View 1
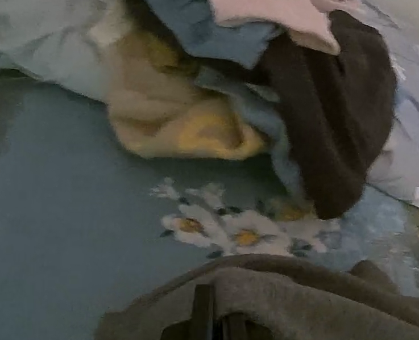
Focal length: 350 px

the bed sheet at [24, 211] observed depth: 308 mm.
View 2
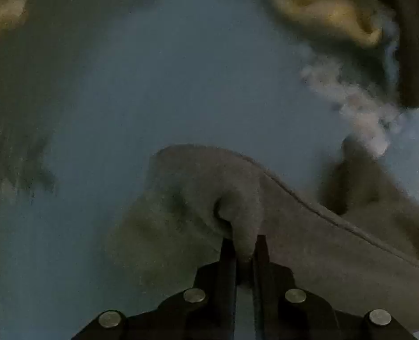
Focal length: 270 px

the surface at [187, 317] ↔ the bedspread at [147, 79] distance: 214 mm.
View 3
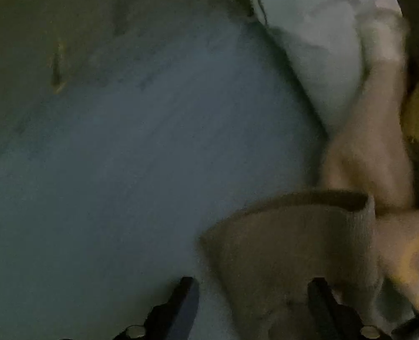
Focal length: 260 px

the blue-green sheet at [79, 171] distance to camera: 103 mm.
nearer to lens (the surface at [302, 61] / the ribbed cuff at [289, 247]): The ribbed cuff at [289, 247].
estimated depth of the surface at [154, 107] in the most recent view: 129 mm.
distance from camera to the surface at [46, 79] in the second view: 201 mm.
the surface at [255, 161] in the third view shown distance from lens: 155 mm.
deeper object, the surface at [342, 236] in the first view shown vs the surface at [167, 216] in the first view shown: The surface at [342, 236] in the first view shown.
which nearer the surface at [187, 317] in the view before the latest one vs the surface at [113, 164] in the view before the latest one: The surface at [187, 317] in the view before the latest one.
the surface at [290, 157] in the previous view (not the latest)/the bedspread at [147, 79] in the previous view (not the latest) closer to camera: The bedspread at [147, 79] in the previous view (not the latest).
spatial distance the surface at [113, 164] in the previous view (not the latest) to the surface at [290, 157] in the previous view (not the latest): 172 mm.
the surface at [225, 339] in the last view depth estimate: 116 mm.
